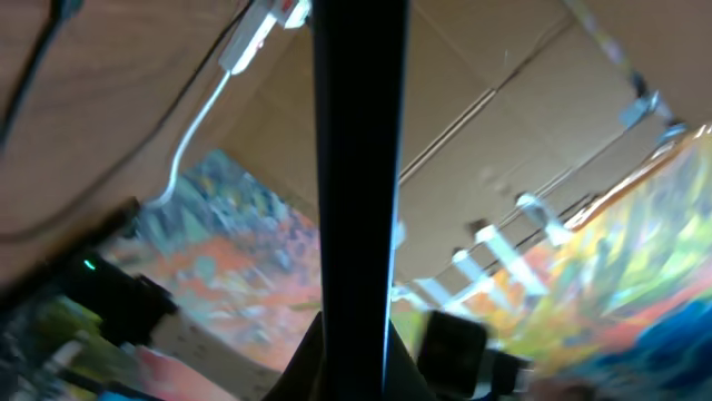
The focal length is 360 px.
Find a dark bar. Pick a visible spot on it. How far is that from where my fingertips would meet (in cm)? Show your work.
Where the fingertips would meet: pixel (353, 329), depth ≈ 9.5 cm
Dark bar: pixel (359, 28), depth ≈ 4.2 cm
Ahead = object depth − fingertip depth = 4.2 − 9.5 = -5.3 cm
Right of the fingertips ≈ 0.1 cm
Down from the fingertips ≈ -5.4 cm
Distance = √(ahead² + right² + down²) = √((-5.3)² + 0.1² + (-5.4)²) = 7.6 cm
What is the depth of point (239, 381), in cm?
46.0
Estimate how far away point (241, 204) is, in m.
1.080
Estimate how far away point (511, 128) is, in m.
0.907
